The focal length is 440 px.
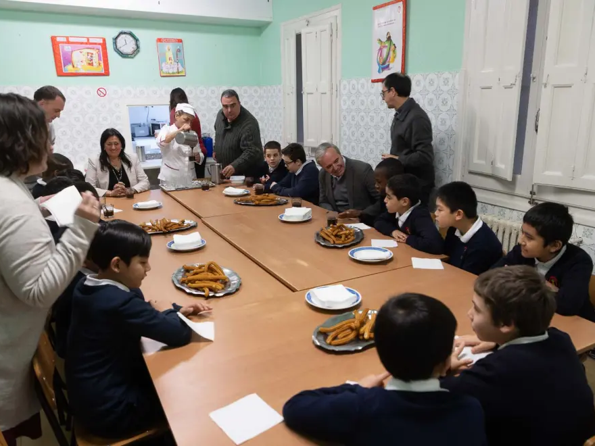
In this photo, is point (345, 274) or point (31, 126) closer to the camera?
point (31, 126)

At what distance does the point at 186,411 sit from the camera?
4.09ft

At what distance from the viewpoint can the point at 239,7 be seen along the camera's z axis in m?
6.16

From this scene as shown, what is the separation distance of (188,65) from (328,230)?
4.61m

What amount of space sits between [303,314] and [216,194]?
2591 millimetres

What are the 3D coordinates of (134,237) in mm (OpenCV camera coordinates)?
(-587, 53, 1607)

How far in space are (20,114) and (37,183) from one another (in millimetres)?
2020

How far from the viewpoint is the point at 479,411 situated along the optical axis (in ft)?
3.30

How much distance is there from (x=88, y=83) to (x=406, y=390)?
237 inches

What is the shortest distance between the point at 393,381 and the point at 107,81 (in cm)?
601

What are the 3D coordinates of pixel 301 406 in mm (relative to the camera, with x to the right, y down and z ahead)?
(10, 471, 1133)

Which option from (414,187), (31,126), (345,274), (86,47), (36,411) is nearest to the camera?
(31,126)

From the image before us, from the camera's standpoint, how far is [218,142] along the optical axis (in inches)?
199

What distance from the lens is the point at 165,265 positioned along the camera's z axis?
2379mm

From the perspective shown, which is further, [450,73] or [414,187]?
[450,73]

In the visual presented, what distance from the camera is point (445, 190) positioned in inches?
100

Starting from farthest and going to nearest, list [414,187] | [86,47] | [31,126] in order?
[86,47] → [414,187] → [31,126]

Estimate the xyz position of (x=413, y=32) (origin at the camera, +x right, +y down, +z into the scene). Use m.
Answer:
(1.06, -1.74, 4.01)

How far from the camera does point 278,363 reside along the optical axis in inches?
57.0

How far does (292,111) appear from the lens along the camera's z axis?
627cm

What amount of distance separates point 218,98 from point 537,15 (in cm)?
453

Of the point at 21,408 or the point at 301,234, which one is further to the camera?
the point at 301,234

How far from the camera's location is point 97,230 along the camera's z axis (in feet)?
4.74
